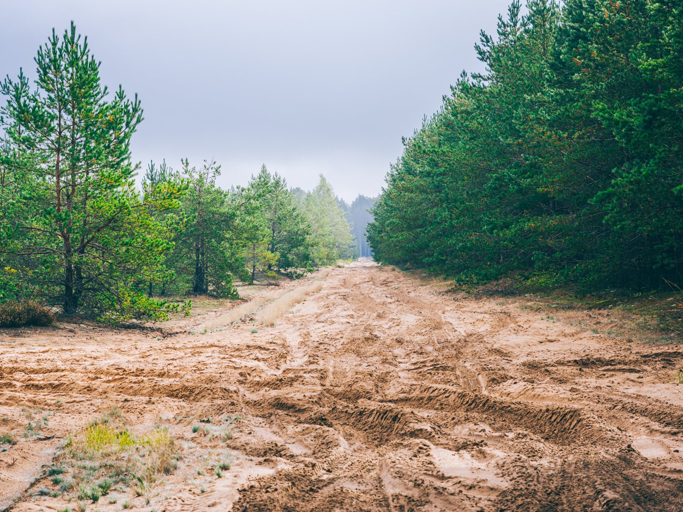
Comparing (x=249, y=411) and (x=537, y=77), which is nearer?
(x=249, y=411)

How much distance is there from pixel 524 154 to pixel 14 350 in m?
17.0

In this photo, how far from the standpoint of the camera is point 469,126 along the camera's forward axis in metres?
18.6

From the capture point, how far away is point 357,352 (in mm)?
9215

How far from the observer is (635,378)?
617cm

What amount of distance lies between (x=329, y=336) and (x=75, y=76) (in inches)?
468

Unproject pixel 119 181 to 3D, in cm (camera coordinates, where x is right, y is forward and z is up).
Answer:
(-764, 1296, 255)

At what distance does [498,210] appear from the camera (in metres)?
16.9

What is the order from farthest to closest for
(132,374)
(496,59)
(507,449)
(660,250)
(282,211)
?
1. (282,211)
2. (496,59)
3. (660,250)
4. (132,374)
5. (507,449)

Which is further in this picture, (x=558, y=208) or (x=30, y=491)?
(x=558, y=208)

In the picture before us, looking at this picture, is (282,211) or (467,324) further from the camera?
(282,211)

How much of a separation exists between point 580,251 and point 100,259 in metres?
16.3

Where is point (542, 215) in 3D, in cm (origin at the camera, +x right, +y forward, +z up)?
(796, 1560, 160)

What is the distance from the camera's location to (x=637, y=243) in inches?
439

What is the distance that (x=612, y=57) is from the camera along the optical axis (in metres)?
11.0

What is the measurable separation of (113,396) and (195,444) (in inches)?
106

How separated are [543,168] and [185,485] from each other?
13.6m

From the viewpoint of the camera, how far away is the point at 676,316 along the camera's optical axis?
877cm

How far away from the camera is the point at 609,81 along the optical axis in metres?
11.0

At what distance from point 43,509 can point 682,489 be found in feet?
18.5

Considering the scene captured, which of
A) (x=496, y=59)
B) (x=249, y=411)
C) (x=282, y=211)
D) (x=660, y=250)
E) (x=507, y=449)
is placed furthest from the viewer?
(x=282, y=211)

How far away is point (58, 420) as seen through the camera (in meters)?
5.53

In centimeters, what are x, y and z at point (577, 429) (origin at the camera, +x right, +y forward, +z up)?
(287, 482, -211)
